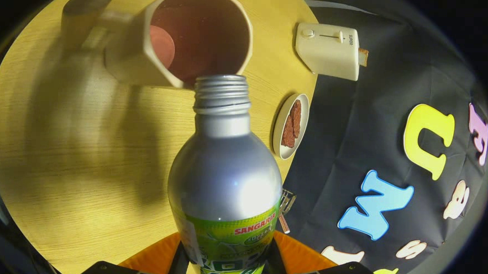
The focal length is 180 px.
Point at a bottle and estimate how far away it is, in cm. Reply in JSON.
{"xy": [224, 182], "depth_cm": 7.6}
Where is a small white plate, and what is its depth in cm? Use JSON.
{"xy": [288, 151], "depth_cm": 51.0}
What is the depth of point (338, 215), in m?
0.672
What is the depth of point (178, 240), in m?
0.123
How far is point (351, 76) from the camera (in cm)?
38.9
